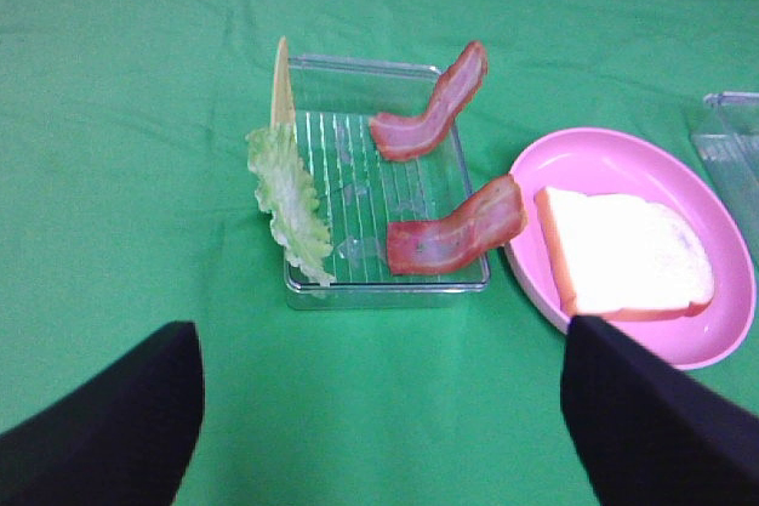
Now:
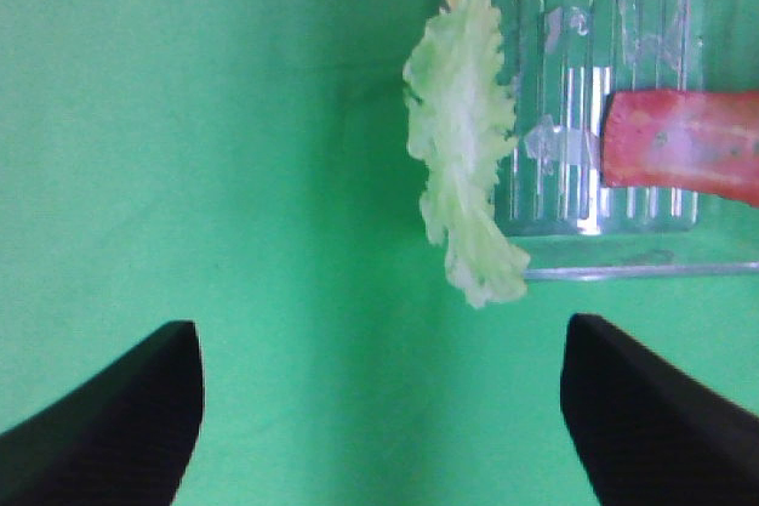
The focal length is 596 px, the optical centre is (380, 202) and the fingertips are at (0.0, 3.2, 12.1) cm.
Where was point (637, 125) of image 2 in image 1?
[403, 239]
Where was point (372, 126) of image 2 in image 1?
[242, 241]
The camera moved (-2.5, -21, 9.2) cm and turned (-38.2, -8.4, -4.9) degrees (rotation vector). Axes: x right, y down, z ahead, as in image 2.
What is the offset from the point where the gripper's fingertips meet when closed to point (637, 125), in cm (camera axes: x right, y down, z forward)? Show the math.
In image 1: (403, 239)
Lens distortion: small
Without the rotation = (403, 239) rotated by (38.2, 8.4, 4.9) degrees = (526, -207)
Disparity in y = -207 - 125 = -332 px
Pixels from centre = -207 - 202 = -409 px
Depth = (focal length * move down - pixels from centre * move ahead) / disparity = (596 * (-21) - (-409) * 9.2) / (-332) = (-12516 - (-3762.8)) / (-332) = -8753.2 / (-332) = 26.4 cm
Right of the camera = (x - centre x) * depth / focal length = (637 - 380) * 26.4 / 596 = 11.4 cm
Down from the camera = (y - centre y) * depth / focal length = (125 - 202) * 26.4 / 596 = -3.4 cm
Offset = (right, down, depth) - fingertips = (11.4, -3.4, 26.4) - (0.0, 3.2, 12.1) = (11.4, -6.6, 14.3) cm
Between the fingers? no
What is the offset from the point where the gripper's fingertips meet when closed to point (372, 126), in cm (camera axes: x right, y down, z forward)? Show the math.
In image 1: (242, 241)
Lens distortion: small
Without the rotation = (242, 241) rotated by (38.2, 8.4, 4.9) degrees = (332, -214)
Disparity in y = -214 - 126 = -340 px
Pixels from centre = -214 - 202 = -416 px
Depth = (focal length * move down - pixels from centre * move ahead) / disparity = (596 * (-21) - (-416) * 9.2) / (-340) = (-12516 - (-3827.2)) / (-340) = -8688.8 / (-340) = 25.6 cm
Right of the camera = (x - centre x) * depth / focal length = (372 - 380) * 25.6 / 596 = -0.3 cm
Down from the camera = (y - centre y) * depth / focal length = (126 - 202) * 25.6 / 596 = -3.3 cm
Offset = (right, down, depth) - fingertips = (-0.3, -3.3, 25.6) - (0.0, 3.2, 12.1) = (-0.3, -6.5, 13.5) cm
Between the fingers? no
